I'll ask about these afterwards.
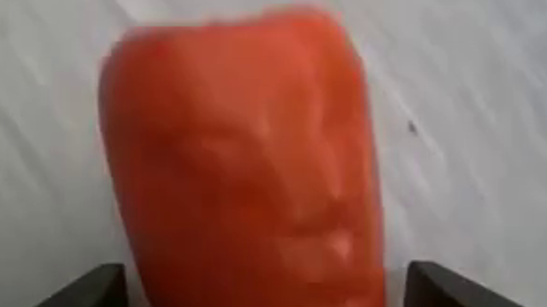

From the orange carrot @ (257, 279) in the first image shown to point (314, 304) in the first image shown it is 0.9 centimetres.
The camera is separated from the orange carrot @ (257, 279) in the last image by 8.6 centimetres.
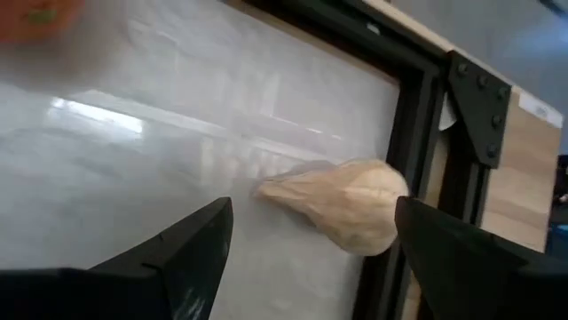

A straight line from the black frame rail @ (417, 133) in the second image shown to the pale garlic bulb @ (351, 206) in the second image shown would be 7.7 centimetres long.
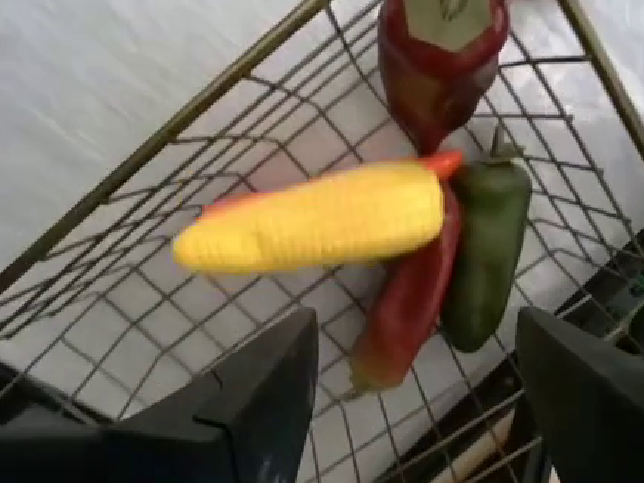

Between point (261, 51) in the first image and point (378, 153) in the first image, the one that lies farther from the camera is point (378, 153) in the first image.
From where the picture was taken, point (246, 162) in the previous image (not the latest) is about 13.7 centimetres away.
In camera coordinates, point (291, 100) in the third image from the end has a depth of 8.7 centimetres.
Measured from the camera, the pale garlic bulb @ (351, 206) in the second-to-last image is 11.3 centimetres away.
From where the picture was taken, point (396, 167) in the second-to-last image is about 16.5 centimetres away.
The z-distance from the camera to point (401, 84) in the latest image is 16.3 centimetres.
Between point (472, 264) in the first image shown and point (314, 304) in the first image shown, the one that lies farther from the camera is point (472, 264) in the first image shown.
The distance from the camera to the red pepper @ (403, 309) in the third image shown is 23.9 centimetres.
